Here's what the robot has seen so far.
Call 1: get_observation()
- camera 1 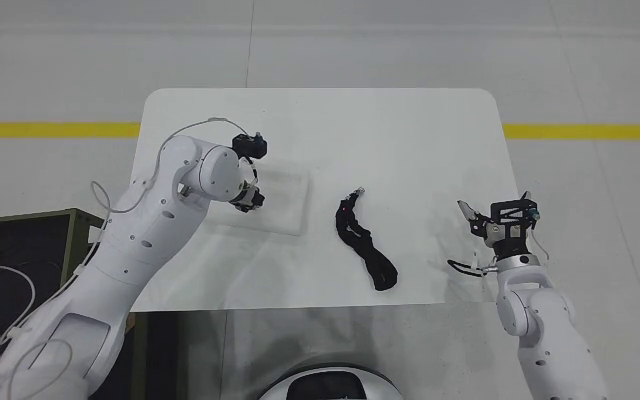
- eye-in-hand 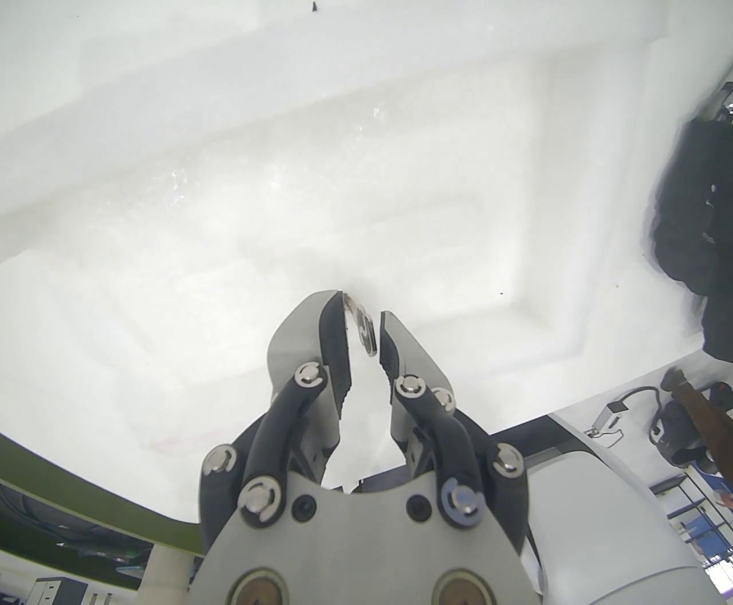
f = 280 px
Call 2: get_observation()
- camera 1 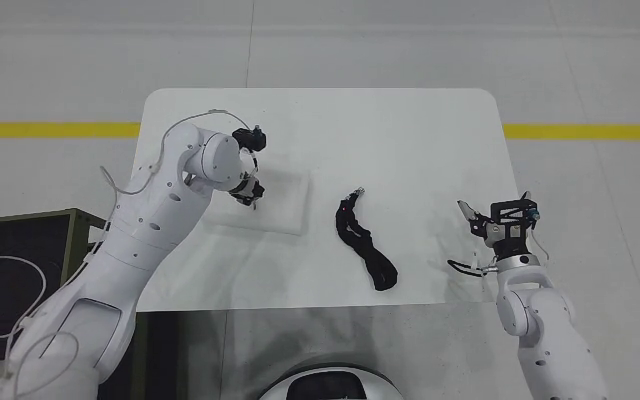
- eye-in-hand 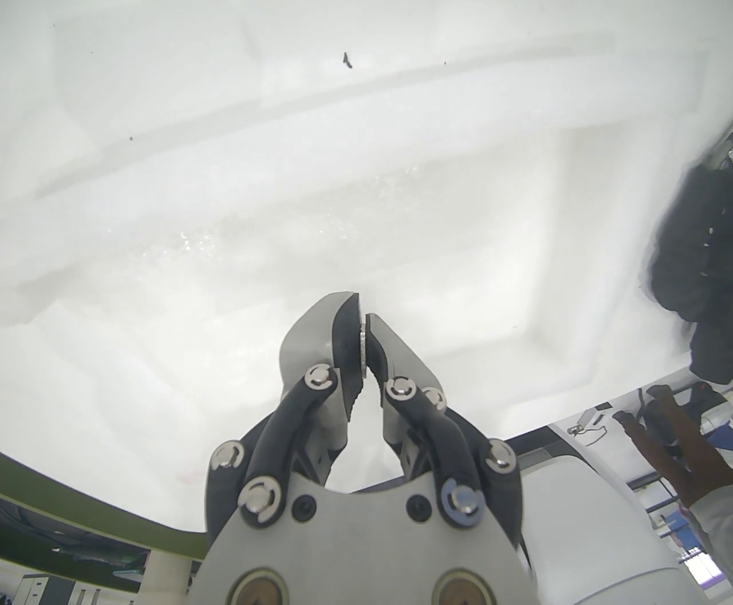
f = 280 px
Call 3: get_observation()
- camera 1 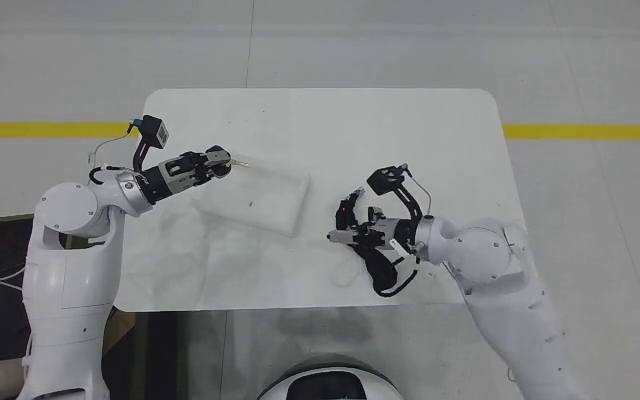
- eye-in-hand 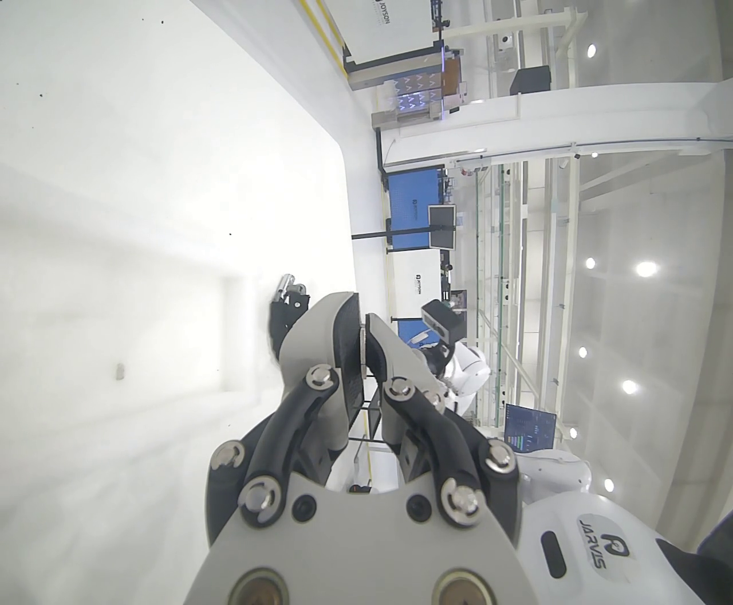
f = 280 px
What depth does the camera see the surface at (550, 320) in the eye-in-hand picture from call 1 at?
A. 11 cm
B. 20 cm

B

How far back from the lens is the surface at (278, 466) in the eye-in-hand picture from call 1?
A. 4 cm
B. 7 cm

B

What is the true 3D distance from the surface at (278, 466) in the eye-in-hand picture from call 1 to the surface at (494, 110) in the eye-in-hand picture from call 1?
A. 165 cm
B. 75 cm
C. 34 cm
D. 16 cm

D

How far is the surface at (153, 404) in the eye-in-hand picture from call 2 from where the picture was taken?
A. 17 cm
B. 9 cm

A

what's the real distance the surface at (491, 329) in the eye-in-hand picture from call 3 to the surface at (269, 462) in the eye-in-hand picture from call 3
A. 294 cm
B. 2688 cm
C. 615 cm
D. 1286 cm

C

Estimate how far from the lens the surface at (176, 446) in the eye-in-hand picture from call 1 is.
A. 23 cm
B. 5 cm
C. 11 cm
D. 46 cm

A

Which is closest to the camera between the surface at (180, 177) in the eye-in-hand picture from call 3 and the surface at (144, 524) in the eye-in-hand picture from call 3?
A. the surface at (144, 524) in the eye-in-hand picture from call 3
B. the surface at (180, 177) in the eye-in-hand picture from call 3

A

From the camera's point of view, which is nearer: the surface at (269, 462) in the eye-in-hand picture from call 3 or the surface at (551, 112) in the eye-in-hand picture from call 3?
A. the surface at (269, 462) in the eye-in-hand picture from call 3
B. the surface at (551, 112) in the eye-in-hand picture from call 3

A

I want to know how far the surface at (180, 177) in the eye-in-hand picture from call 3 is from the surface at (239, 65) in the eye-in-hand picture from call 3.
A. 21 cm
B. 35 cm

A

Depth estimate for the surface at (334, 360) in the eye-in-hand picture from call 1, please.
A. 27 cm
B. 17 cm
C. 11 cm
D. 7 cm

C

